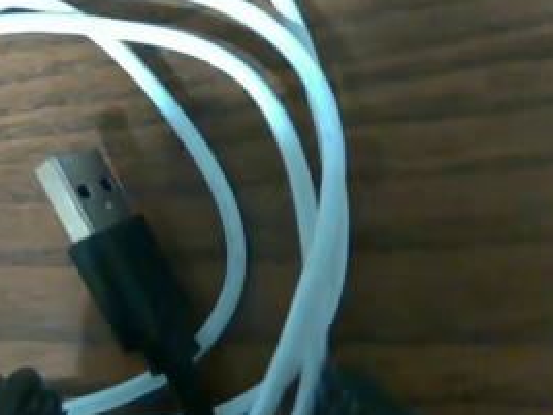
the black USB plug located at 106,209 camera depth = 10.3 cm.
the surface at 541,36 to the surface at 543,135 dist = 1.4 cm.
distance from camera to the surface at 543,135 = 9.9 cm.
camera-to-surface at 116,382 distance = 10.8 cm.
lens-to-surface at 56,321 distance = 11.0 cm.
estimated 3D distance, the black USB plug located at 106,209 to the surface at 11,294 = 2.6 cm.
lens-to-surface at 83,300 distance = 11.0 cm.
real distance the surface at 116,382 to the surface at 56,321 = 1.5 cm.
